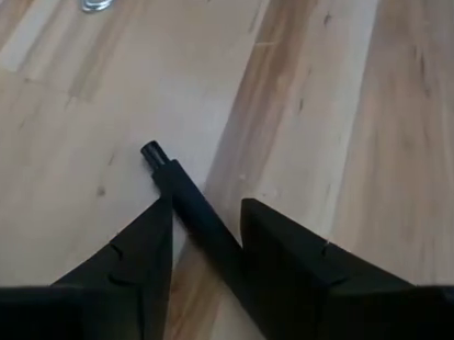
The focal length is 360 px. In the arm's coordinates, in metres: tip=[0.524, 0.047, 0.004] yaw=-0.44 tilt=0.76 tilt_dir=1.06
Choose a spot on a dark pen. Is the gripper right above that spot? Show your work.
Dark pen: at (188, 208)
Spot straight below the gripper: (211, 212)
Gap right in the picture ≈ -0.007 m
Gap up in the picture ≈ 0.001 m
Picture right, in the arm's axes = (cos(yaw), sin(yaw)) = (cos(-0.44), sin(-0.44)) = (0.905, -0.426)
Picture up, in the arm's axes = (-sin(yaw), cos(yaw)) = (0.426, 0.905)
Move = gap right * picture right + gap up * picture up = -0.007 * (0.905, -0.426) + 0.001 * (0.426, 0.905) = (-0.006, 0.004) m
New position = tip + move = (0.524, 0.047) + (-0.006, 0.004) = (0.518, 0.051) m
Length of the move = sqrt((-0.006)^2 + 0.004^2) = 0.007 m
Lined up (within 0.02 m)? 0.007 < 0.02, so yes
